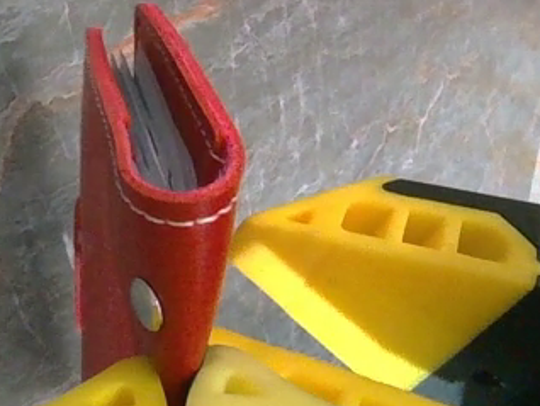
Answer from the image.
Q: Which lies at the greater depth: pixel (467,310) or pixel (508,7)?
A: pixel (508,7)
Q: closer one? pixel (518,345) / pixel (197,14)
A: pixel (518,345)
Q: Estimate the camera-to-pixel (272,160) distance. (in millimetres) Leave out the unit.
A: 243
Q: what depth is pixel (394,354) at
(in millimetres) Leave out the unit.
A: 167
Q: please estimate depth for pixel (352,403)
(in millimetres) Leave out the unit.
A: 119
